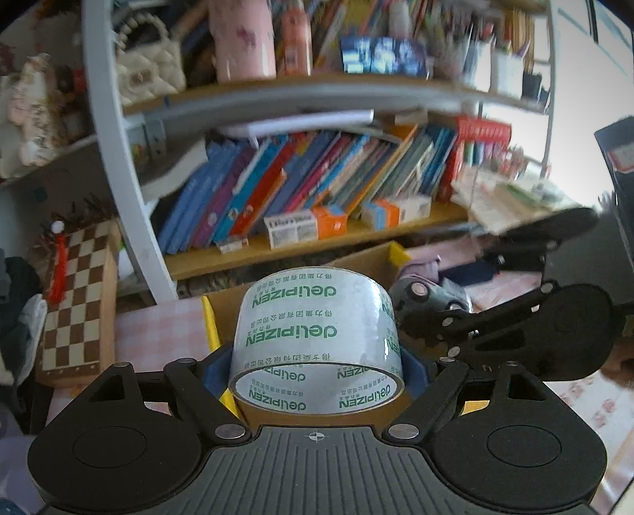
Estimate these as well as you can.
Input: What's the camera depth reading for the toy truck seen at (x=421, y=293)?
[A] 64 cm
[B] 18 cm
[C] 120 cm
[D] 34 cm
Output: [B] 18 cm
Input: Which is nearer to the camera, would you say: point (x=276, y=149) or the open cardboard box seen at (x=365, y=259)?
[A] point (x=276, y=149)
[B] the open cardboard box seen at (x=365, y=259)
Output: [B] the open cardboard box seen at (x=365, y=259)
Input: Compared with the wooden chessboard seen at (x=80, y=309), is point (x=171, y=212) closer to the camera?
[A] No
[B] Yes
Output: [A] No
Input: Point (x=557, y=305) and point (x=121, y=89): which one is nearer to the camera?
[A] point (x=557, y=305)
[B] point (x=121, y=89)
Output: [A] point (x=557, y=305)
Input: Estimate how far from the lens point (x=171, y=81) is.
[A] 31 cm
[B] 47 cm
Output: [A] 31 cm
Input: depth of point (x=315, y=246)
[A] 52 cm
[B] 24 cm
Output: [A] 52 cm
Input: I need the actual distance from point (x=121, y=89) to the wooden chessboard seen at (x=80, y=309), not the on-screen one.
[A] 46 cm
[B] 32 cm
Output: [B] 32 cm
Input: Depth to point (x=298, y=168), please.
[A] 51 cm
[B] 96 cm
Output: [A] 51 cm
